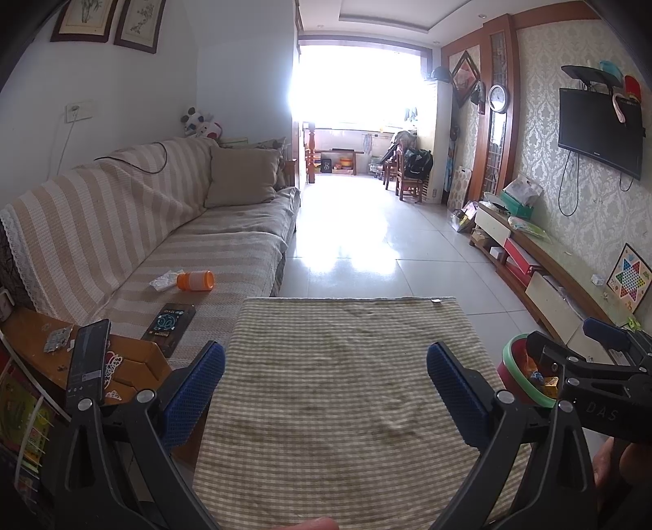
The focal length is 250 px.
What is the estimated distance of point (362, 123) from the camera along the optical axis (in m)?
3.791

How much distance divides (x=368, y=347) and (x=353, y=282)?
39.69 inches

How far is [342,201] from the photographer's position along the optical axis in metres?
2.898

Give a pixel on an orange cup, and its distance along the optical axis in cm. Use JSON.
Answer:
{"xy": [196, 281], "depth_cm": 67.8}

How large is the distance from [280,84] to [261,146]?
1.947 feet

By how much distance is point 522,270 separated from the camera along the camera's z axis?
1.238 metres

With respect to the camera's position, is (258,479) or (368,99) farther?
(368,99)

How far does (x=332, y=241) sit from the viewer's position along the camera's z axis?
194.0 cm

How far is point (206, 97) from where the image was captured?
151.7 cm

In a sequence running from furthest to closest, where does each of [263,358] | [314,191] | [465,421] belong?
1. [314,191]
2. [263,358]
3. [465,421]

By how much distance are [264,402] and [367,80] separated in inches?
182.32

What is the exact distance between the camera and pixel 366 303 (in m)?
0.598

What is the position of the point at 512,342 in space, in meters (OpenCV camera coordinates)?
(0.479, 0.174, 0.499)

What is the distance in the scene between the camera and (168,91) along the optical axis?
1130mm

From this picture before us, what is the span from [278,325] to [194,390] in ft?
1.480

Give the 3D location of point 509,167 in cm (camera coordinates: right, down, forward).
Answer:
(165.1, -97.3, 166.6)

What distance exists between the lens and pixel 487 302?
1.313 metres

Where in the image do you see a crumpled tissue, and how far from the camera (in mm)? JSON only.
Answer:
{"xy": [165, 281], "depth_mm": 725}

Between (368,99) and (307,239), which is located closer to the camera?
(307,239)
